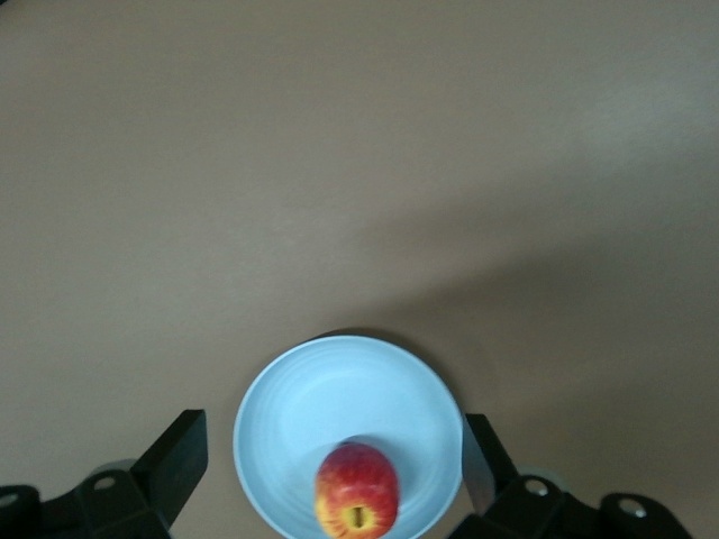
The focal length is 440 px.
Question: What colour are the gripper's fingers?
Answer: Black

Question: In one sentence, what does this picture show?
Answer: The picture shows an apple on a light blue plate between the two fingers of a gripper.

Question: Can you tell how far the apple located at (357, 493) is from the camera in millimeters? Tell me briefly.
Answer: The depth of the apple located at (357, 493) is 338 millimetres.

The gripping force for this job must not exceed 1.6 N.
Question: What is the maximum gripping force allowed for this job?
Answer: The maximum gripping force allowed is 1.6 N.

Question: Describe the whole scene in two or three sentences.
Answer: A red and yellow apple sits on a round, pale blue plate on a plain, greyish-beige surface. Two dark gripper fingers reach in from the lower left and lower right, on either side of the plate. Soft shadows fall across the surface to the right.

Question: What is the true 3D distance from the apple located at (357, 493) to the blue plate located at (337, 393) in millimeters? Answer in a sentence.
Answer: A straight line from the apple located at (357, 493) to the blue plate located at (337, 393) would be 84 millimetres long.

Question: The point at (702, 153): more than 200 millimetres from the lens or not? True or false?
Answer: true

